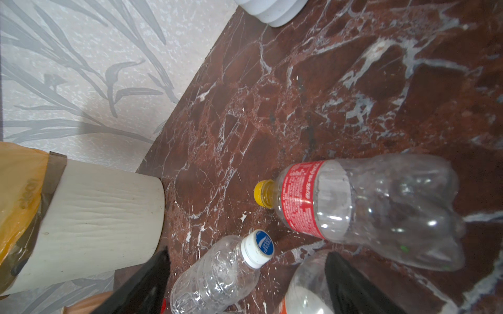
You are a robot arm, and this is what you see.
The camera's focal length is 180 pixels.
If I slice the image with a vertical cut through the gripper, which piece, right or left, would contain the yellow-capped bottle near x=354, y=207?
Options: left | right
right
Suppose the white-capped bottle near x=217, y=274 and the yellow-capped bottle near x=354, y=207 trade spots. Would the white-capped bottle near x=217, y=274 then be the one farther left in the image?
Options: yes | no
no
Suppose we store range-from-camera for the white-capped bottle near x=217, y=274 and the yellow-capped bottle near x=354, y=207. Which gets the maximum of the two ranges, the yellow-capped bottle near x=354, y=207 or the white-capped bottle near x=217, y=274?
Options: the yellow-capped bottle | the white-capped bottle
the white-capped bottle
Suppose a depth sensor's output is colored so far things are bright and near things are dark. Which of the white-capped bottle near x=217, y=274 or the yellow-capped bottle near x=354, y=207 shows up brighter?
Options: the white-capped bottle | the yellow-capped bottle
the white-capped bottle
